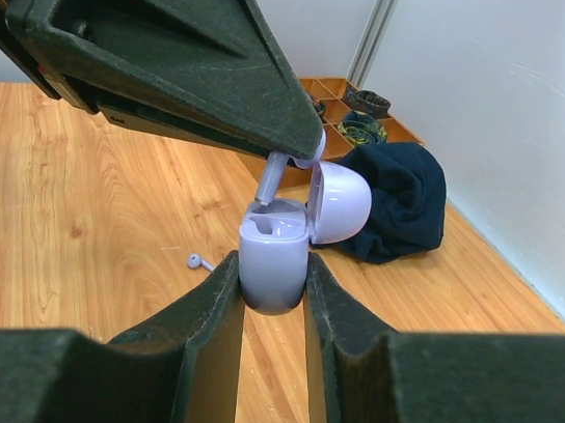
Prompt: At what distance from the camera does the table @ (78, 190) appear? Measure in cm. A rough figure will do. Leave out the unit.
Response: 51

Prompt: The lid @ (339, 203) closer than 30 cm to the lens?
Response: yes

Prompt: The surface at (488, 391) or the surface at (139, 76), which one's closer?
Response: surface at (488, 391)

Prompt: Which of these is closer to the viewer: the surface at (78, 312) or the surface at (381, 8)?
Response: surface at (78, 312)

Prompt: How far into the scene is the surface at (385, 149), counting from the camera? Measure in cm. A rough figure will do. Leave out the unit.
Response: 56

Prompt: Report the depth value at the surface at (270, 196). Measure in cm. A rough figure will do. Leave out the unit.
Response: 13

